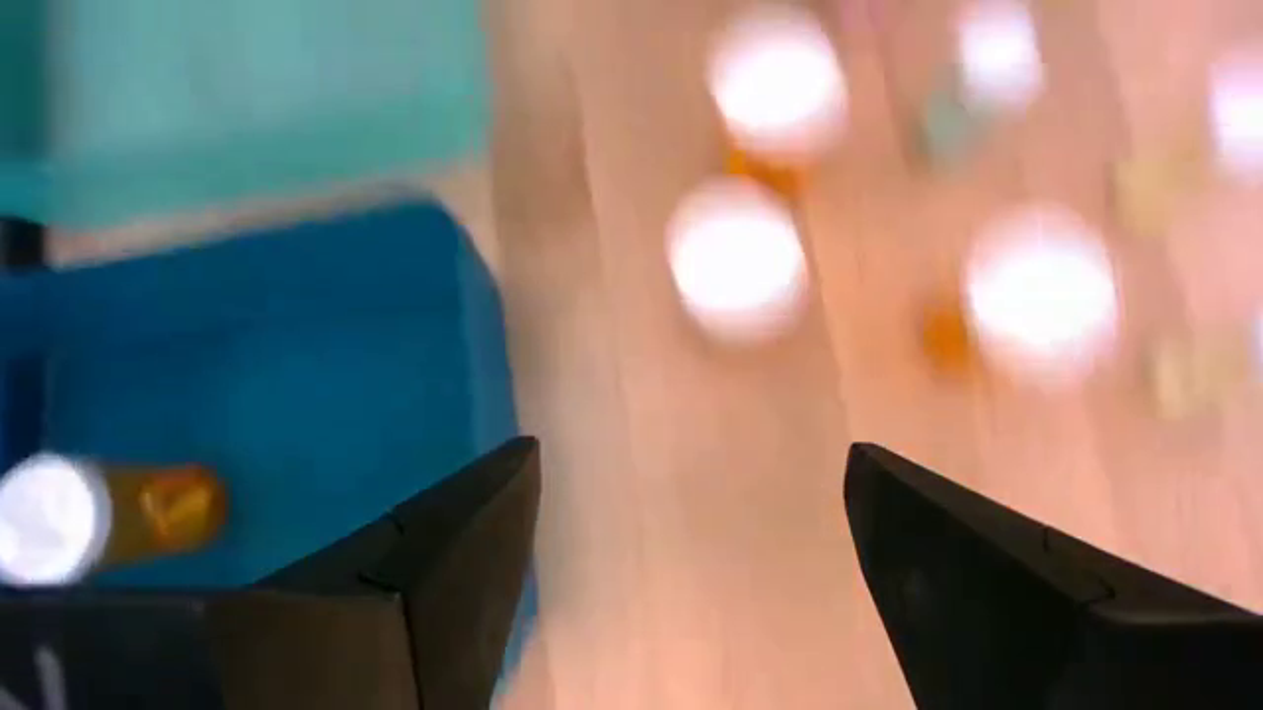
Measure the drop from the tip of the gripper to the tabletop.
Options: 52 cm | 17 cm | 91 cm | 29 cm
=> 17 cm
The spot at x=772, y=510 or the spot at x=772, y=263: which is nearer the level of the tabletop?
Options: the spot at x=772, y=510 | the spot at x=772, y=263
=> the spot at x=772, y=510
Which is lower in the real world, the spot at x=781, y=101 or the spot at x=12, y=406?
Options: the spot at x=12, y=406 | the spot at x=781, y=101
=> the spot at x=12, y=406
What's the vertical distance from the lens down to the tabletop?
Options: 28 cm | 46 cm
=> 28 cm
